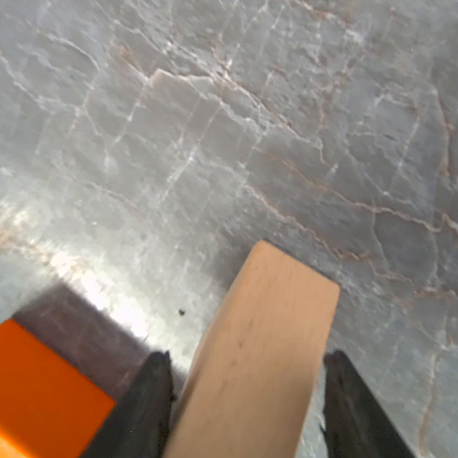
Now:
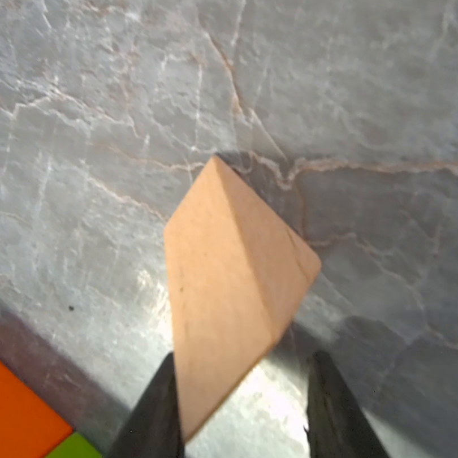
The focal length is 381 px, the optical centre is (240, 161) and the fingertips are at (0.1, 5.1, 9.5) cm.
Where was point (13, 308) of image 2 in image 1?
[90, 298]
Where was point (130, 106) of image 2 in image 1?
[323, 127]
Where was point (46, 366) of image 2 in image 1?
[126, 366]
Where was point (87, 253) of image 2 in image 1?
[220, 260]
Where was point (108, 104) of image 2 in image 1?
[295, 116]
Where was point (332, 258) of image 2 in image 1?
out of view
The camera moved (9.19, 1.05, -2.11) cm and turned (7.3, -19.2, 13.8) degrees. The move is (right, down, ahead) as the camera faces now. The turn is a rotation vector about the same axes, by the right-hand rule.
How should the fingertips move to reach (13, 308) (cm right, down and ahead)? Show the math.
Match in image 1: (90, 298)
Lens distortion: small
Corrected for the turn = (90, 298) rotated by (-7.3, 19.2, -13.8) degrees = (261, 363)
Parallax in x = 261 − 13 = 248 px
Pixels from centre = 261 − 240 = 21 px
Depth = (focal length × move right − pixels from centre × move ahead) ÷ parallax = (381 × 9.19 − 21 × (-2.11)) ÷ 248 = (3501.39 − (-44.31)) ÷ 248 = 3545.7 ÷ 248 = 14.3 cm
Right of the camera ≈ -8.6 cm
Down from the camera ≈ 5.1 cm
Offset = (right, down, depth) − fingertips = (-8.6, 5.1, 14.3) − (0.1, 5.1, 9.5) = (-8.7, 0.0, 4.8) cm
Between the fingers? no
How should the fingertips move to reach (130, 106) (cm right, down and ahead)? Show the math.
Match in image 1: (323, 127)
Lens distortion: small
Corrected for the turn = (323, 127) rotated by (-7.3, 19.2, -13.8) degrees = (464, 136)
Parallax in x = 464 − 130 = 334 px
Pixels from centre = 464 − 240 = 224 px
Depth = (focal length × move right − pixels from centre × move ahead) ÷ parallax = (381 × 9.19 − 224 × (-2.11)) ÷ 334 = (3501.39 − (-472.64)) ÷ 334 = 3974.03 ÷ 334 = 11.9 cm
Right of the camera = (x − centre x) × depth ÷ focal length = (130 − 240) × 11.9 ÷ 381 = -3.4 cm
Down from the camera = (y − centre y) × depth ÷ focal length = (106 − 161) × 11.9 ÷ 381 = -1.7 cm
Offset = (right, down, depth) − fingertips = (-3.4, -1.7, 11.9) − (0.1, 5.1, 9.5) = (-3.5, -6.8, 2.4) cm
Between the fingers? no
